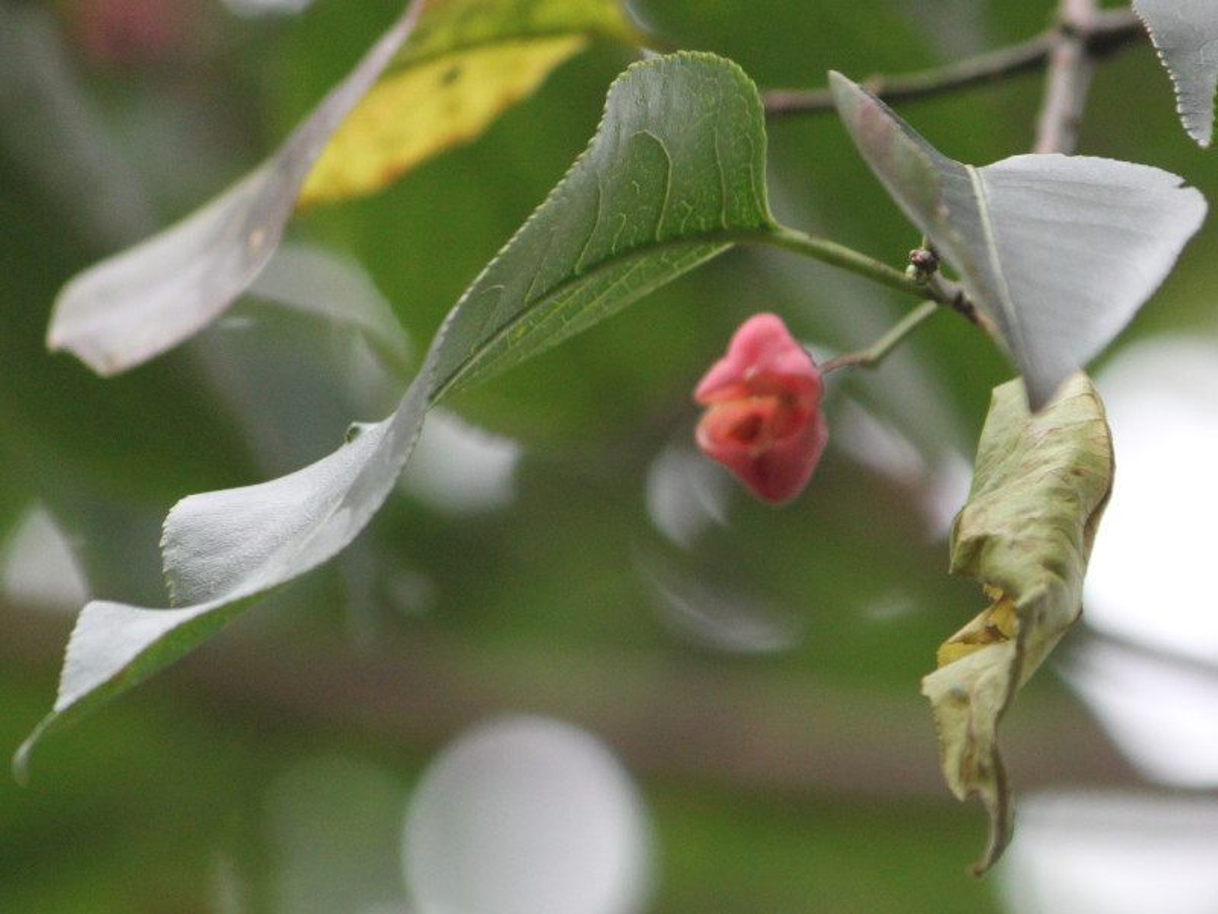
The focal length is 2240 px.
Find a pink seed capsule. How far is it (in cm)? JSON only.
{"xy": [763, 410], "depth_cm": 19.5}
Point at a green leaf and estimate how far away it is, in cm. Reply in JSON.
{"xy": [504, 316], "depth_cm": 17.1}
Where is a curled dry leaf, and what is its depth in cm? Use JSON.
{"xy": [1019, 575], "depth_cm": 15.6}
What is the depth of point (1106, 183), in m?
0.160
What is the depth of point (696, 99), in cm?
17.8
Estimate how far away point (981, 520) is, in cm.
16.3
